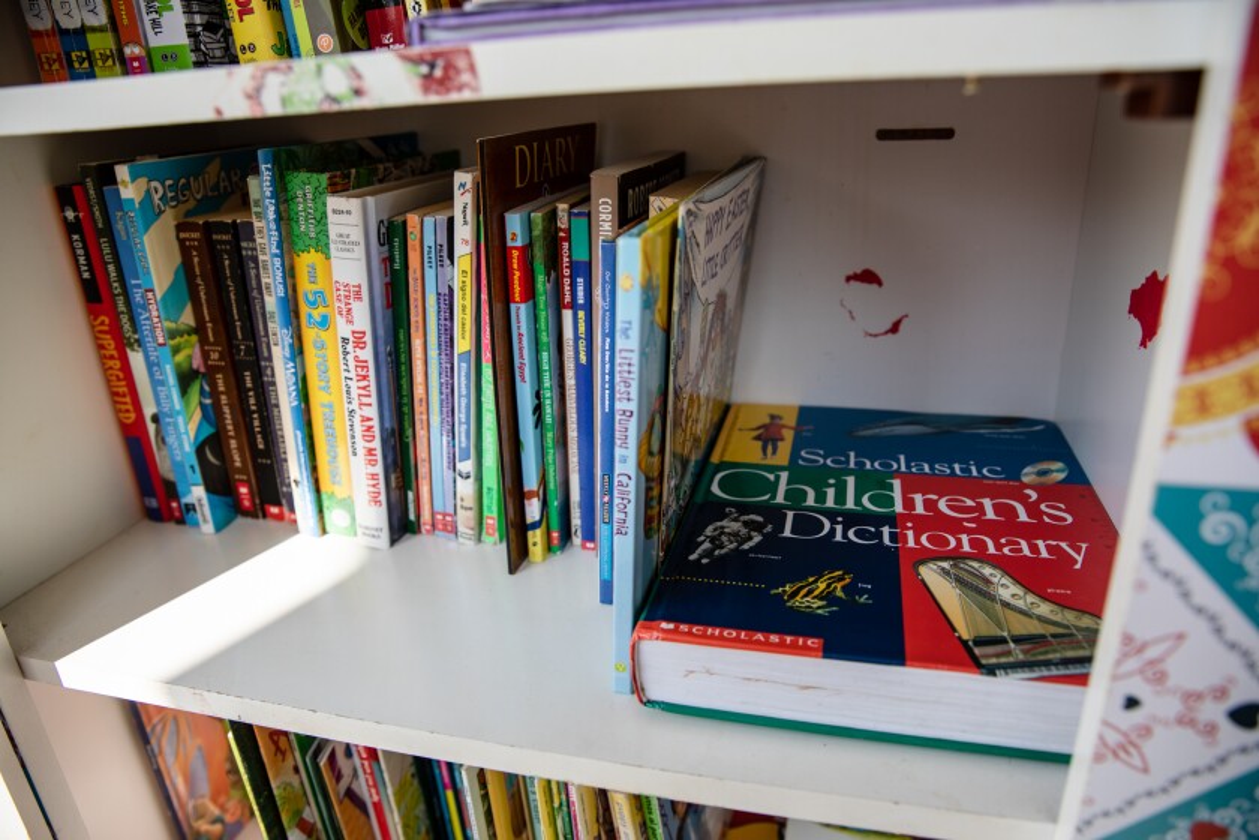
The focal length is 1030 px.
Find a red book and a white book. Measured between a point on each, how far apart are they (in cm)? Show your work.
Red book: pixel (113, 350), depth: about 61.6 cm
White book: pixel (370, 344), depth: about 57.3 cm
Difference across the image: about 16.5 cm
Depth difference = 61.6 - 57.3 = 4.3 cm
Distance = sqrt(difference across the image^2 + depth difference^2) = sqrt(16.5^2 + 4.3^2) = 17.1 cm
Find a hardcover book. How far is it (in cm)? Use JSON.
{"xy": [639, 420], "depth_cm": 45.3}
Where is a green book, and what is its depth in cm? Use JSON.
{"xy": [550, 374], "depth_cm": 56.6}
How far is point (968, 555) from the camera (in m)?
0.507
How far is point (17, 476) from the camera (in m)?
0.575
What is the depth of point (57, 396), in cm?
59.5
